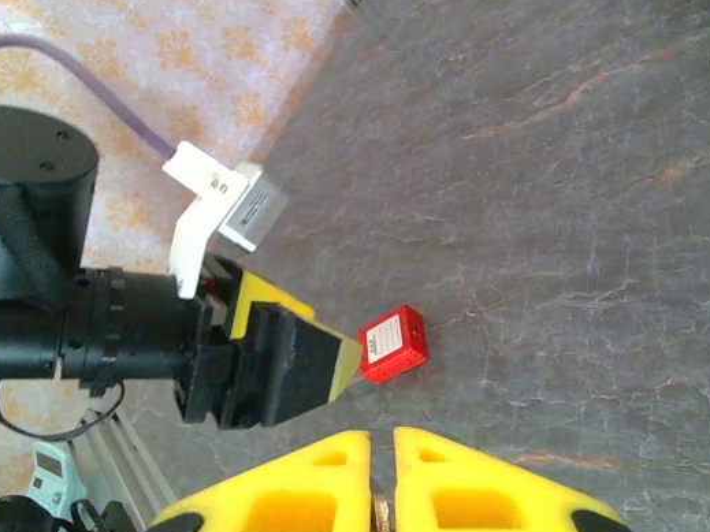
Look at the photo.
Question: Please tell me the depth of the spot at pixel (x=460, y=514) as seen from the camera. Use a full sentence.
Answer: The estimated depth of the spot at pixel (x=460, y=514) from the camera is 7.2 centimetres.

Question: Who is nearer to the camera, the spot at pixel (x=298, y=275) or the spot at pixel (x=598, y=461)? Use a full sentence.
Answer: Of the spot at pixel (x=298, y=275) and the spot at pixel (x=598, y=461), nearest the camera position is the spot at pixel (x=598, y=461).

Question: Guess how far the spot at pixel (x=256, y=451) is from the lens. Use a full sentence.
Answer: In camera coordinates, the spot at pixel (x=256, y=451) has a depth of 43.9 centimetres.

